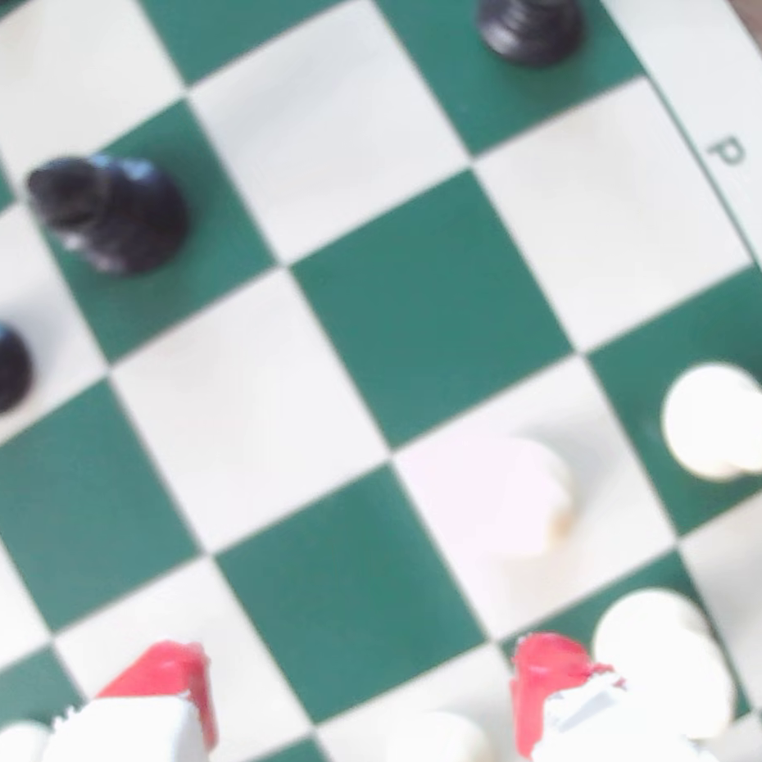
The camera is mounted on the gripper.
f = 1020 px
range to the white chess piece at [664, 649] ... 151 millimetres
